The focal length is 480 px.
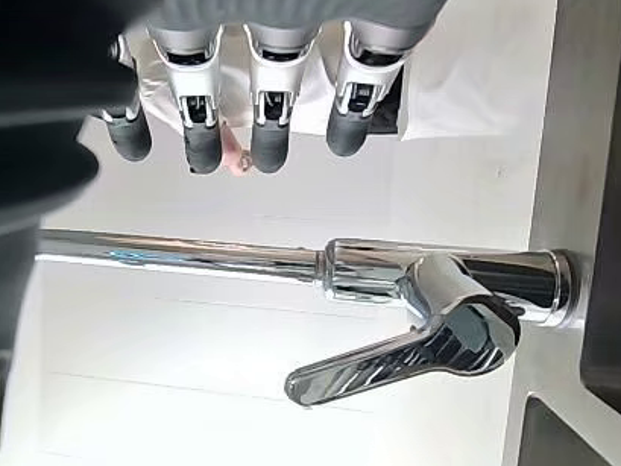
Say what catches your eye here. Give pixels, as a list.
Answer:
- tap lever (404,357)

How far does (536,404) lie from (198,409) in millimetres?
984

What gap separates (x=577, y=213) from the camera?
0.34 metres

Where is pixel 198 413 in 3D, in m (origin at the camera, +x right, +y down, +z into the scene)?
(-0.285, 0.460, 1.196)

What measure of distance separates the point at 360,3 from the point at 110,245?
32.2 cm

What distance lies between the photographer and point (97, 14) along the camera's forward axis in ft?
0.19

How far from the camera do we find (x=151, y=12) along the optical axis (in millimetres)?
70

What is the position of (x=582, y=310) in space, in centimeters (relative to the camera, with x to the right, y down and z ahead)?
(16.4, 4.7, 33.0)

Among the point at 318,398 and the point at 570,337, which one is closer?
the point at 318,398

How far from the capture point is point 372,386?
284 mm

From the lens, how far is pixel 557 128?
37.1 cm

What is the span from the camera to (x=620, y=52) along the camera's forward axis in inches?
12.44

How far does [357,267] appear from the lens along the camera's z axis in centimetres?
33.3

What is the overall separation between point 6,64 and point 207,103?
0.13 meters

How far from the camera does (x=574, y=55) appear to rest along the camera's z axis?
36.1cm

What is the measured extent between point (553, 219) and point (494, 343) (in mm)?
124

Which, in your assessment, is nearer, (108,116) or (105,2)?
(105,2)

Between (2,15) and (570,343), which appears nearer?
(2,15)
